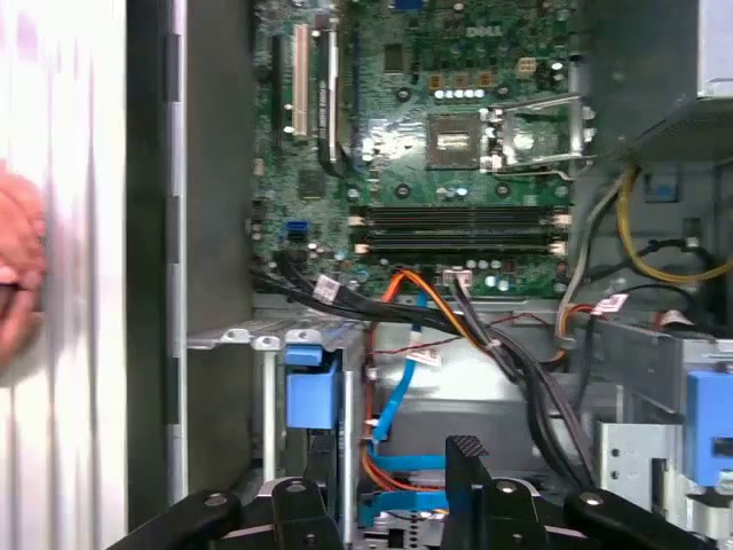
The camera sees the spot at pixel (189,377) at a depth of 257 millimetres.
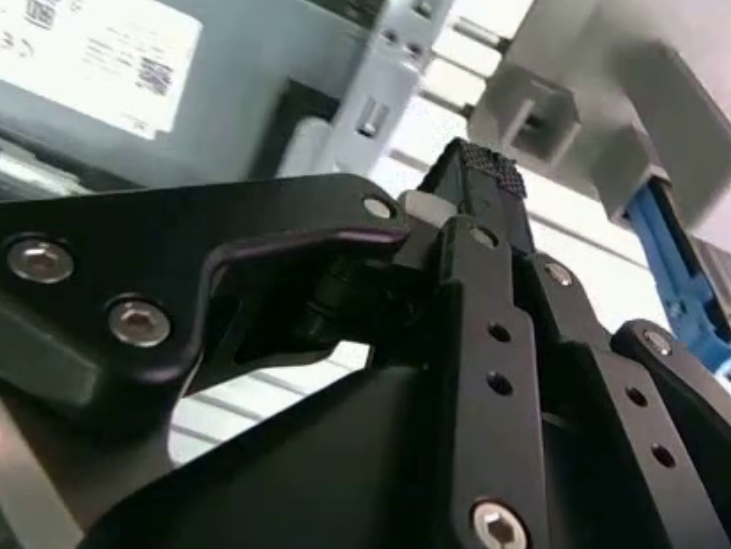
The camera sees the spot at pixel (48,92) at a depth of 213 millimetres.
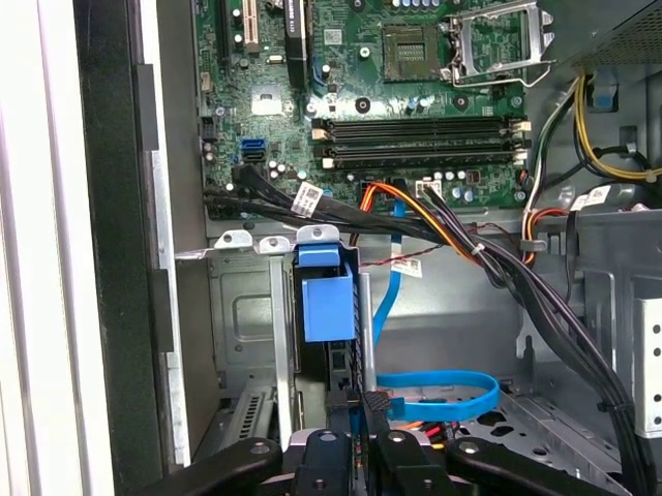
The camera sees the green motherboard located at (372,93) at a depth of 307 millimetres.
